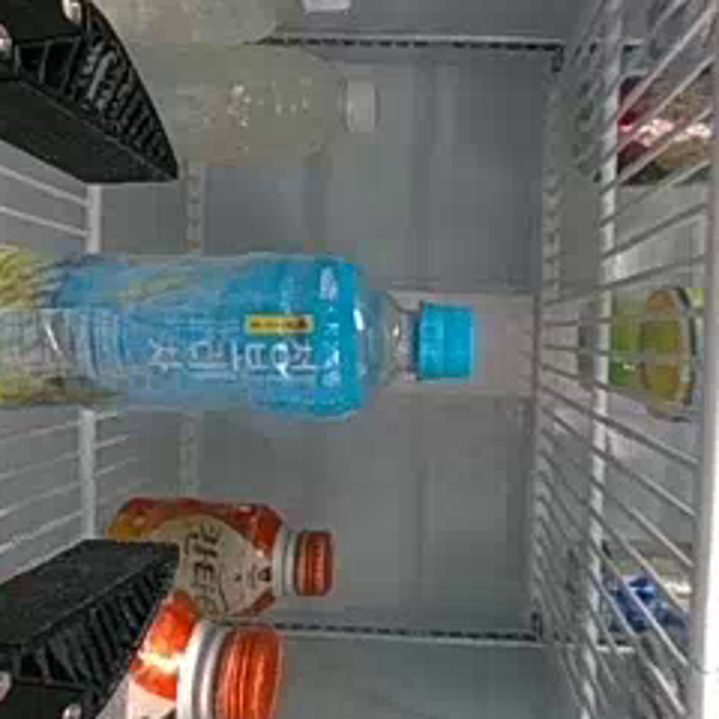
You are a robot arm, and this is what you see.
Do you know how wide the blue cap is?
Answer:
2.2cm
Tell me the distance between the camera and the blue cap.
Answer:
25.5cm
What depth would a depth sensor at the camera report for the blue-capped bottle at (262,334)?
Answer:
23.9cm
